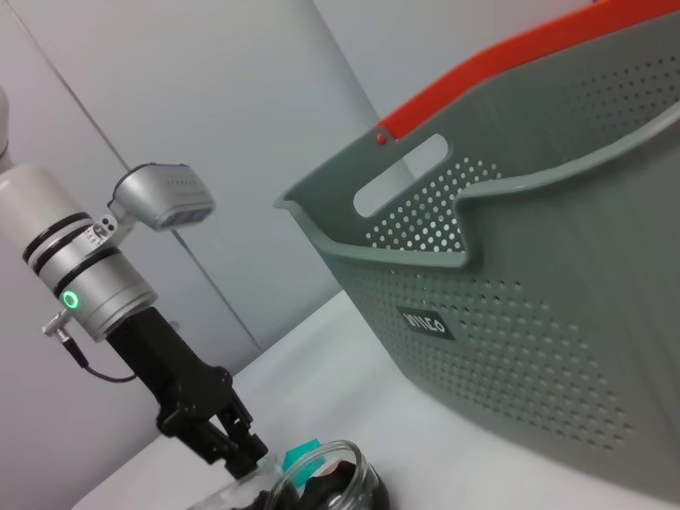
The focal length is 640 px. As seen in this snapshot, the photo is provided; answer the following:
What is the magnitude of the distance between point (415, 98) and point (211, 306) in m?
0.38

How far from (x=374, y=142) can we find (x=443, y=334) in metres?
0.23

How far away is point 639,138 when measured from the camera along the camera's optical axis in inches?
8.53

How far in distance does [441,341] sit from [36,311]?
20.67 inches

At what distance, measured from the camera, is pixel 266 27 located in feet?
2.56

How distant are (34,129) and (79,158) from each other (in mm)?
53

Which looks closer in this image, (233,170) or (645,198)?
(645,198)

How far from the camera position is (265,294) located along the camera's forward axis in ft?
2.72

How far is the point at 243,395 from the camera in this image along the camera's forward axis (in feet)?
2.40

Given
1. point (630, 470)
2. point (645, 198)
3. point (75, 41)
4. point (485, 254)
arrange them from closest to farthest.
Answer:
point (645, 198)
point (485, 254)
point (630, 470)
point (75, 41)

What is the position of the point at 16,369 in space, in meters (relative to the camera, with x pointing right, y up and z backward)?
(-0.371, -0.125, -0.731)

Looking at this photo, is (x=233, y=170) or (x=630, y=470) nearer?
(x=630, y=470)

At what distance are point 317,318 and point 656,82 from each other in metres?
0.48

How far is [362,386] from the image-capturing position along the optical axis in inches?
23.57

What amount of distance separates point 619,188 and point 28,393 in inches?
27.94

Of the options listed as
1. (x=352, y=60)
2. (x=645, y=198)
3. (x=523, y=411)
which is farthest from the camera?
(x=352, y=60)

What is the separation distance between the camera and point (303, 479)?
48.3cm

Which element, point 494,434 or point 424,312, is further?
point 494,434

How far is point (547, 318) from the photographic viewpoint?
288 mm

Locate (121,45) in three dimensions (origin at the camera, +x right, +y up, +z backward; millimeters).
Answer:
(-251, 238, -724)

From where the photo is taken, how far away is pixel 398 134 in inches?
22.65

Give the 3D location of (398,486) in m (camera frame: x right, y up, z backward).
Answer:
(0.036, -0.158, -0.450)

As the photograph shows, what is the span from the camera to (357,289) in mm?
474
